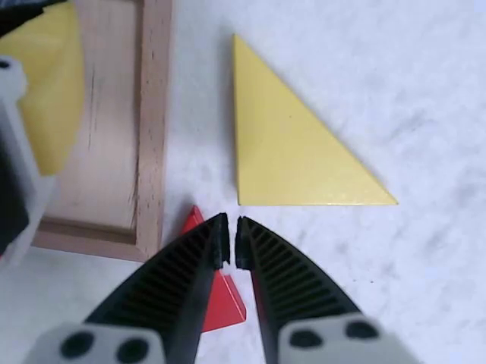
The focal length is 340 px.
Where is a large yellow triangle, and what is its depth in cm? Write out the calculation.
Pixel: (292, 163)
Edges: (238, 194), (316, 118)
Apparent size = √((316 - 238)² + (194 - 118)²) = 109 px
True size ≈ 4.5 cm
Distance = focal length × true size / apparent size = 340 × 4.5 / 109 = 14.0 cm
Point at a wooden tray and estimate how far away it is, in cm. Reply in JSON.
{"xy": [103, 211], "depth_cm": 16.0}
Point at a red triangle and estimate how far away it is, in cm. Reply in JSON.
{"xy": [226, 310], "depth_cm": 17.4}
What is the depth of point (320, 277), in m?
0.10
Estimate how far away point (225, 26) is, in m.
0.13
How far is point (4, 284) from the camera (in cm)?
18.2
